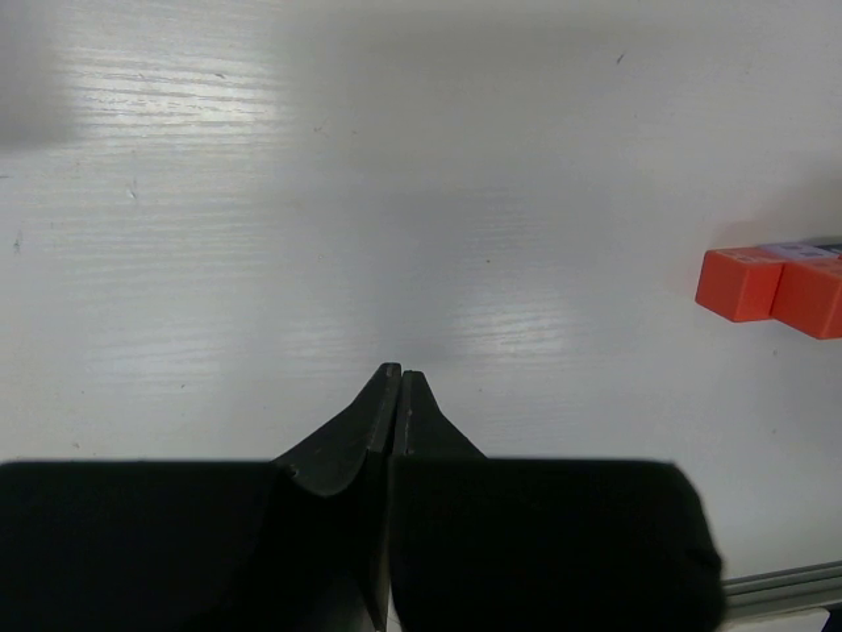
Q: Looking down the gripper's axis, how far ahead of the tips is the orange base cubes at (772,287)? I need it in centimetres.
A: 9.1
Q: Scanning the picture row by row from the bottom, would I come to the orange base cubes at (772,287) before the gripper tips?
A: no
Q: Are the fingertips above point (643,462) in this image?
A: yes
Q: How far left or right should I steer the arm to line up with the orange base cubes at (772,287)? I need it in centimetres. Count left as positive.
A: -17.8
